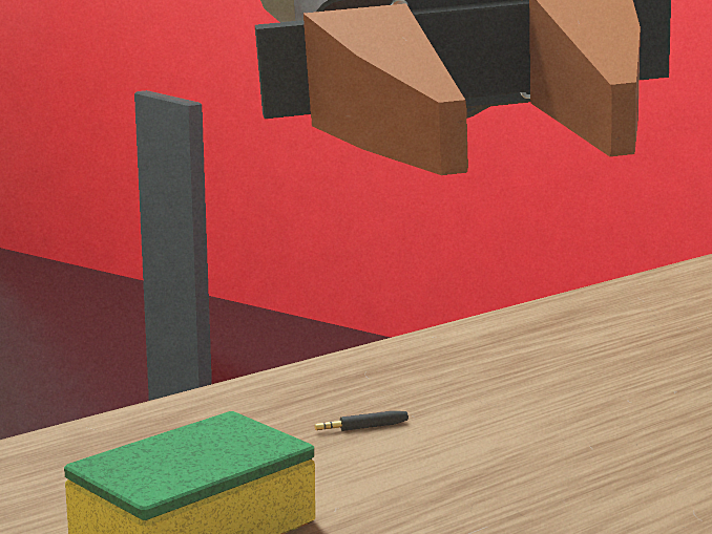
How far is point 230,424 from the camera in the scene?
2.090ft

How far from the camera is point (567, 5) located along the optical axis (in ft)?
1.150

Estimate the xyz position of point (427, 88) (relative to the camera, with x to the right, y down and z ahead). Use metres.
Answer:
(0.016, -0.039, 0.307)

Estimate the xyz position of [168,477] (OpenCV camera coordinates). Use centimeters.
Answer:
(-7.7, 8.7, 58.1)

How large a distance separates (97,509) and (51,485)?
91mm

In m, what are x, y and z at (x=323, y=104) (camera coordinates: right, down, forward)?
(-0.008, -0.041, 0.354)

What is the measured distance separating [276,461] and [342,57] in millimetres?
296

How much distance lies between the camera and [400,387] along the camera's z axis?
784mm

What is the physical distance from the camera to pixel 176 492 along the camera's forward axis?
56.7 cm

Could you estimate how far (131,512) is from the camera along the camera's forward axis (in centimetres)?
56.0

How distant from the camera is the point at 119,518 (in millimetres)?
568

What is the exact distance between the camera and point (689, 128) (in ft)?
9.485

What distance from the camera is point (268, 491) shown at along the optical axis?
598 millimetres

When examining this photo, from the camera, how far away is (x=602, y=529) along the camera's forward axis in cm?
61.5
